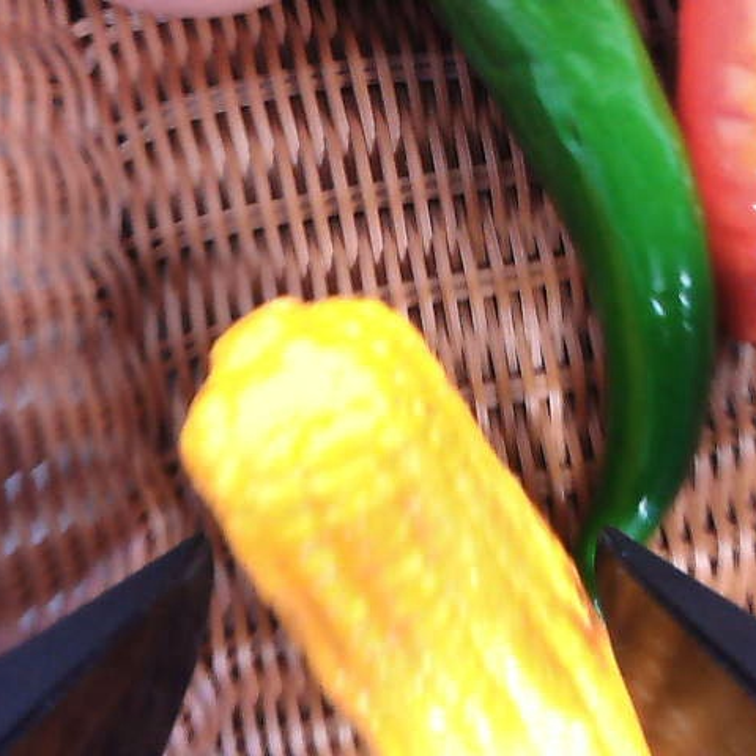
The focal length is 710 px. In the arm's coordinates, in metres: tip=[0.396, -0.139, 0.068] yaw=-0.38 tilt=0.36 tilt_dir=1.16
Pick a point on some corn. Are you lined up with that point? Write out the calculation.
Corn: at (403, 544)
Where the gripper would land: (412, 550)
Error right in the image ≈ -0.002 m
Error up in the image ≈ 0.005 m
Image right, in the arm's axes = (cos(yaw), sin(yaw)) = (cos(-0.38), sin(-0.38)) = (0.929, -0.371)
Image up, in the arm's axes = (-sin(yaw), cos(yaw)) = (0.371, 0.929)
Move = error right · image right + error up · image up = -0.002 · (0.929, -0.371) + 0.005 · (0.371, 0.929) = (0.000, 0.005) m
Target = tip + move = (0.396, -0.139) + (0.000, 0.005) = (0.396, -0.134) m
Length of the move = √(0.000² + 0.005²) = 0.005 m
Lined up (within 0.02 m)? 0.005 < 0.02, so yes
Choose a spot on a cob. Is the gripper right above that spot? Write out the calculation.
Cob: at (396, 599)
Where the gripper would land: (412, 550)
Error right in the image ≈ -0.003 m
Error up in the image ≈ -0.004 m
Image right, in the arm's axes = (cos(yaw), sin(yaw)) = (cos(-0.38), sin(-0.38)) = (0.929, -0.371)
Image up, in the arm's axes = (-sin(yaw), cos(yaw)) = (0.371, 0.929)
Move = error right · image right + error up · image up = -0.003 · (0.929, -0.371) + (-0.004) · (0.371, 0.929) = (-0.004, -0.003) m
Target = tip + move = (0.396, -0.139) + (-0.004, -0.003) = (0.392, -0.142) m
Length of the move = √((-0.004)² + (-0.003)²) = 0.005 m
Lined up (within 0.02 m)? 0.005 < 0.02, so yes
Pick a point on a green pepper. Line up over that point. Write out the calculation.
Green pepper: at (616, 268)
Where the gripper would land: (412, 550)
Error right in the image ≈ 0.038 m
Error up in the image ≈ 0.050 m
Image right, in the arm's axes = (cos(yaw), sin(yaw)) = (cos(-0.38), sin(-0.38)) = (0.929, -0.371)
Image up, in the arm's axes = (-sin(yaw), cos(yaw)) = (0.371, 0.929)
Move = error right · image right + error up · image up = 0.038 · (0.929, -0.371) + 0.050 · (0.371, 0.929) = (0.054, 0.032) m
Target = tip + move = (0.396, -0.139) + (0.054, 0.032) = (0.450, -0.107) m
Length of the move = √(0.054² + 0.032²) = 0.063 m
Lined up to begin with (within 0.02 m)? 0.063 ≥ 0.02, so no
